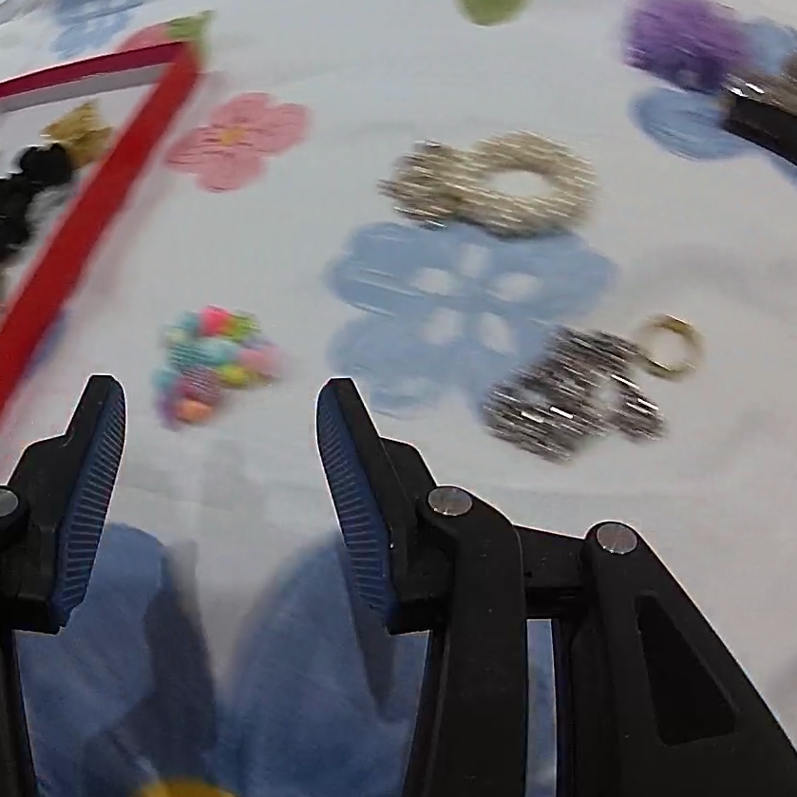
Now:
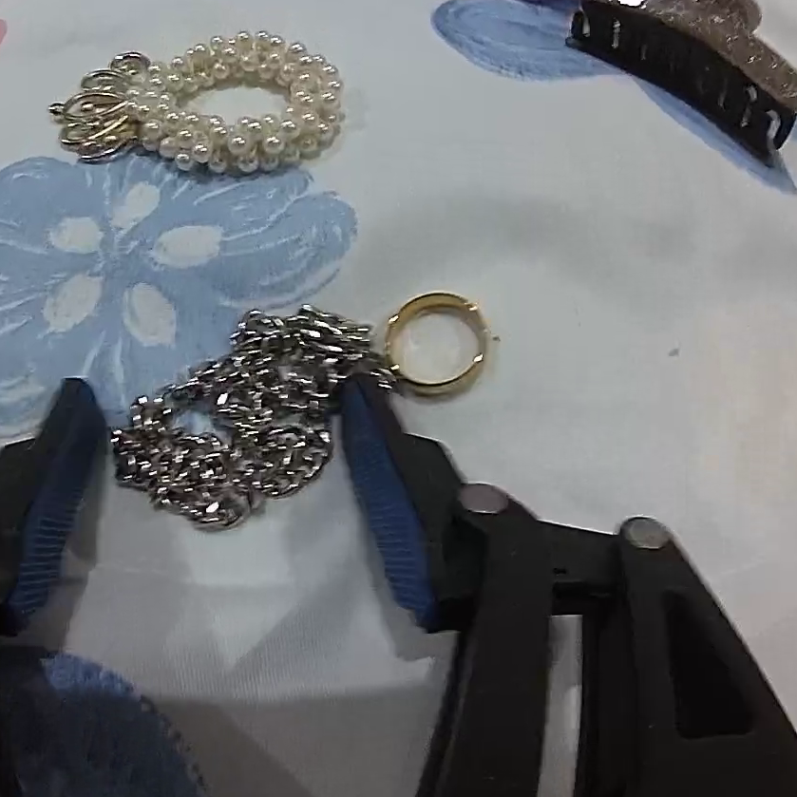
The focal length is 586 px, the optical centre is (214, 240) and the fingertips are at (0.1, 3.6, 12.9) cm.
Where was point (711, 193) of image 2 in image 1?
out of view
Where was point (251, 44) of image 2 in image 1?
[522, 139]
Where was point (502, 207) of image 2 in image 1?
[695, 255]
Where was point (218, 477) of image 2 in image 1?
[560, 428]
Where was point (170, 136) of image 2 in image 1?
[485, 209]
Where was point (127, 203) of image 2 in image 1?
[467, 259]
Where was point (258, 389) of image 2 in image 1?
[573, 376]
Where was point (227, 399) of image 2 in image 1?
[556, 382]
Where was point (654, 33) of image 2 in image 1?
[780, 119]
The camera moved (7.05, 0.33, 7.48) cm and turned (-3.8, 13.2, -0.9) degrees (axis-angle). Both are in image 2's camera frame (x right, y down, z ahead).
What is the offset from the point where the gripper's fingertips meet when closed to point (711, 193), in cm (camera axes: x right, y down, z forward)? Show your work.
Same point in image 1: out of view, so can't triangulate
Depth ≈ 11.9 cm
Right of the camera ≈ 13.8 cm
Down from the camera ≈ -1.3 cm
From the fingertips = (right, down, depth) - fingertips = (13.8, -1.3, 11.9) - (0.1, 3.6, 12.9) = (13.7, -4.9, -1.0) cm
If I closed now, would that point be between the fingertips? no
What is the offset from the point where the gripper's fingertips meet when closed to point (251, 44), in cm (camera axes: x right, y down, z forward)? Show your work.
Same point in image 1: (522, 139)
Lens distortion: too large to triangulate
Depth ≈ 18.0 cm
Right of the camera ≈ 1.2 cm
Down from the camera ≈ -6.3 cm
From the fingertips = (right, down, depth) - fingertips = (1.2, -6.3, 18.0) - (0.1, 3.6, 12.9) = (1.1, -9.9, 5.1) cm
If I closed now, would that point be between the fingertips? no
